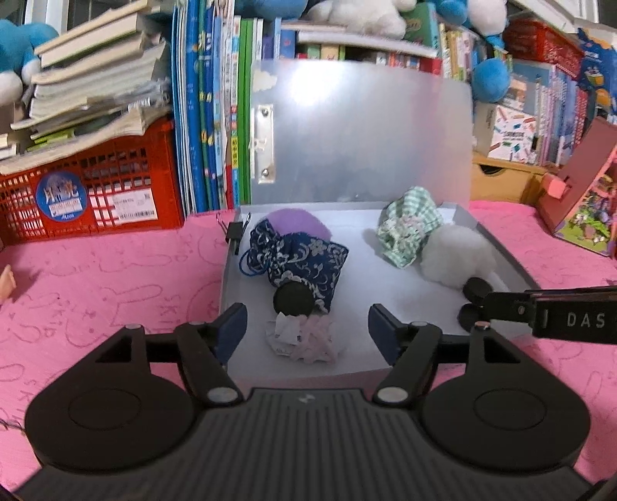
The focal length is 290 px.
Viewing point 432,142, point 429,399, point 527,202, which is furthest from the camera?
point 527,202

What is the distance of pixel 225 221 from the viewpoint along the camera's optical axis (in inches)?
14.28

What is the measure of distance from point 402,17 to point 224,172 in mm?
391

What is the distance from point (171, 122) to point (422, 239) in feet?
1.040

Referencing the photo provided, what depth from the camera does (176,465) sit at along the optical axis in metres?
0.036

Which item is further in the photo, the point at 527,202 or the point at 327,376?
the point at 527,202

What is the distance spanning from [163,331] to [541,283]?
432 mm

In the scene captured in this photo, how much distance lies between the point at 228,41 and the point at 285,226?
0.766 feet

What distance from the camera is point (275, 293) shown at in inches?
9.26

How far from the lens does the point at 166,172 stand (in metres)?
0.313

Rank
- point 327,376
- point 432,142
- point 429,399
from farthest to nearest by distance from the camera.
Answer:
point 432,142 → point 327,376 → point 429,399

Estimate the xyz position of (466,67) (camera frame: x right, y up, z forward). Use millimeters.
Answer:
(276, 307, 380)

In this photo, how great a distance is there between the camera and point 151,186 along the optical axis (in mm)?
320

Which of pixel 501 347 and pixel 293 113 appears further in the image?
pixel 293 113

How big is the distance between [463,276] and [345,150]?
0.686 ft

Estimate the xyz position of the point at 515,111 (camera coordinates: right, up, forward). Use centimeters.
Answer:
(36.9, 23.3, 37.4)

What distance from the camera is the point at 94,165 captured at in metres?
0.287

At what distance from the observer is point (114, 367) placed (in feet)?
0.199

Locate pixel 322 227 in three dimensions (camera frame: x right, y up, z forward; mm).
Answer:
(16, 16, 311)

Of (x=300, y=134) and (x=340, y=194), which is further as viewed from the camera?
(x=340, y=194)

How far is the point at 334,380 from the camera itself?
16.2 cm

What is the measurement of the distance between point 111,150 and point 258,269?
0.243 meters

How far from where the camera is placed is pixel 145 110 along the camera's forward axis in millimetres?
216
